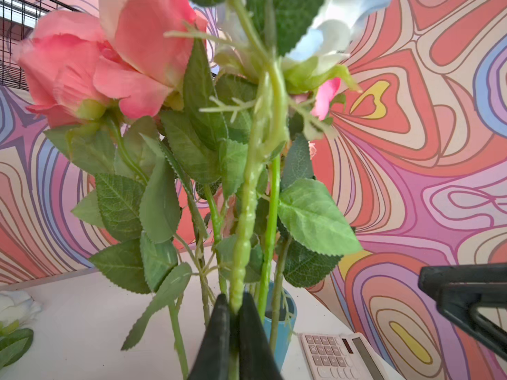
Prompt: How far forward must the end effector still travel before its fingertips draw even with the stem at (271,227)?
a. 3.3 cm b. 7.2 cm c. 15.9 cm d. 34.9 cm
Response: a.

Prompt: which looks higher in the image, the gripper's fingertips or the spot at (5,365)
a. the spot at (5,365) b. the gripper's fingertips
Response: b.

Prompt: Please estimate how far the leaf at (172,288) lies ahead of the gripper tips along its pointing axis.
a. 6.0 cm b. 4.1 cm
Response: b.

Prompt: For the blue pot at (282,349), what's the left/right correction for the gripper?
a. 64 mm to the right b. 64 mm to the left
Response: a.

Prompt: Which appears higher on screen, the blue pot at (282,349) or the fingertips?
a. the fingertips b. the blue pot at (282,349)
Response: a.

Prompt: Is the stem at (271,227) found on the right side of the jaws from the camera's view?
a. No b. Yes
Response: b.

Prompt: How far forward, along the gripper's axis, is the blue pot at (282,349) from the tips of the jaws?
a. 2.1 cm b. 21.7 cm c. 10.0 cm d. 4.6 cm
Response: c.

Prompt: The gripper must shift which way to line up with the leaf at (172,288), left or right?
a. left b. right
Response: a.

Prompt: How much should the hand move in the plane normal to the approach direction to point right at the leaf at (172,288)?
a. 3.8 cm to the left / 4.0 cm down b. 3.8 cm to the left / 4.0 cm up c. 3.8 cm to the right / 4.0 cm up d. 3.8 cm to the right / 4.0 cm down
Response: a.

